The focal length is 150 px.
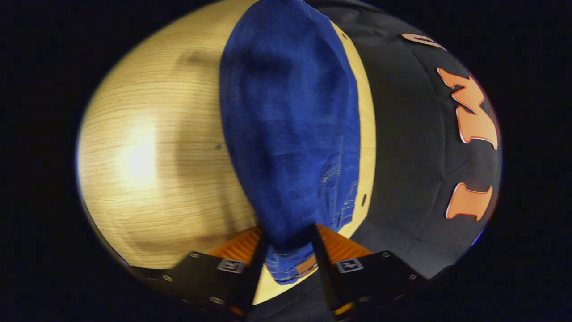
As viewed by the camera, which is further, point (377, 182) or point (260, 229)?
point (377, 182)

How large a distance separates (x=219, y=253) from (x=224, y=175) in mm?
64

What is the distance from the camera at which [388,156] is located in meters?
0.43

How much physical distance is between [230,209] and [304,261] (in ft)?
0.41

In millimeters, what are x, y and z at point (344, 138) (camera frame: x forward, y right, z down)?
(195, 85, -43)

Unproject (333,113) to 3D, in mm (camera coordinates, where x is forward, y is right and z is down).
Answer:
(151, 54, -68)

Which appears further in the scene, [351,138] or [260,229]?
[351,138]

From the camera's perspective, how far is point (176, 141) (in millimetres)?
69

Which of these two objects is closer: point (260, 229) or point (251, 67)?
point (251, 67)

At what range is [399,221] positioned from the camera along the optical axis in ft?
1.28

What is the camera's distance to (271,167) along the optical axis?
0.345ft

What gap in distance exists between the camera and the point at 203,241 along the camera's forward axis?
83 millimetres

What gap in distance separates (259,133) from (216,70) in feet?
0.23

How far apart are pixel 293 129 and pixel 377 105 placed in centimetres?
53.3

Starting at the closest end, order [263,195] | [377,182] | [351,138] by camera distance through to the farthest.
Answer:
1. [263,195]
2. [351,138]
3. [377,182]

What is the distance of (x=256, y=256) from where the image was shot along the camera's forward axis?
7.3cm

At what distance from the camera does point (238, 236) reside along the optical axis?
10.0 cm

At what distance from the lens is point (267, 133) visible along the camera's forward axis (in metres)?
0.10

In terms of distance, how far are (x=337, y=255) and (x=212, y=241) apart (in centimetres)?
9.5

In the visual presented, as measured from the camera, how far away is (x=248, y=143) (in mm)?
95

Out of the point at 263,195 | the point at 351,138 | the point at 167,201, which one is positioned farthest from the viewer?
the point at 351,138

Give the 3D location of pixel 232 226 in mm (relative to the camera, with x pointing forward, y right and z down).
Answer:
(102, -45, 57)

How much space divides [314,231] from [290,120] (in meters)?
0.11
